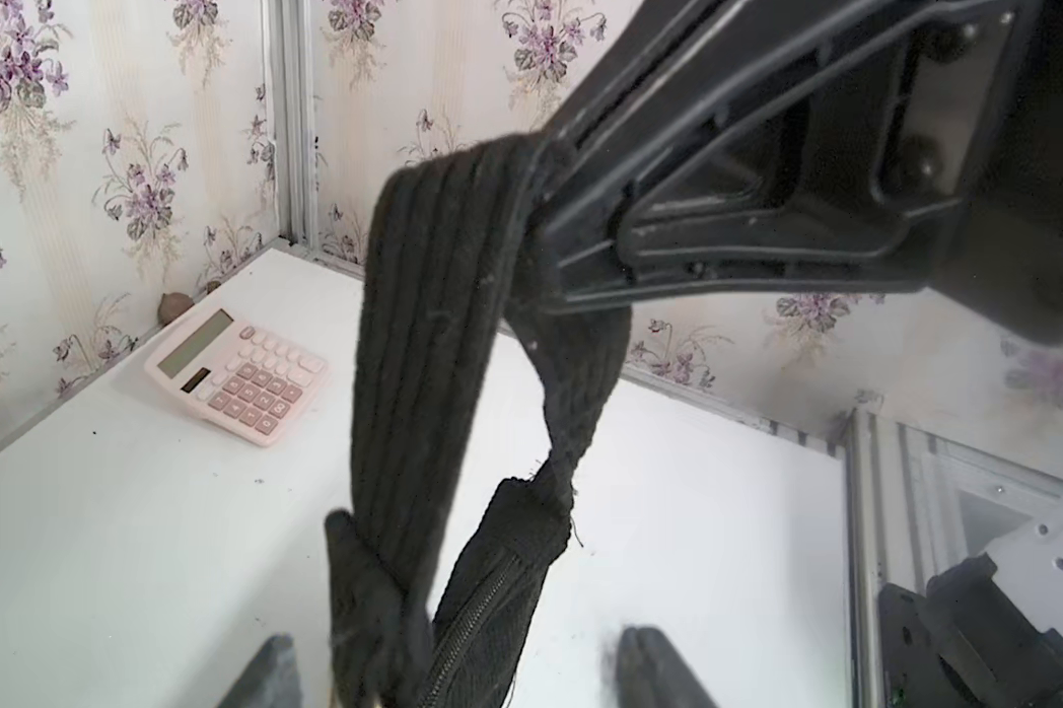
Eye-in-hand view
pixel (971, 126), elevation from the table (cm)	46
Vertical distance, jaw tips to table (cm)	40
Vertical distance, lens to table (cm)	49
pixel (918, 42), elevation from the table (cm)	47
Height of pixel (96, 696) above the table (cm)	0
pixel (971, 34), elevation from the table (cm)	47
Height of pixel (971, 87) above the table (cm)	47
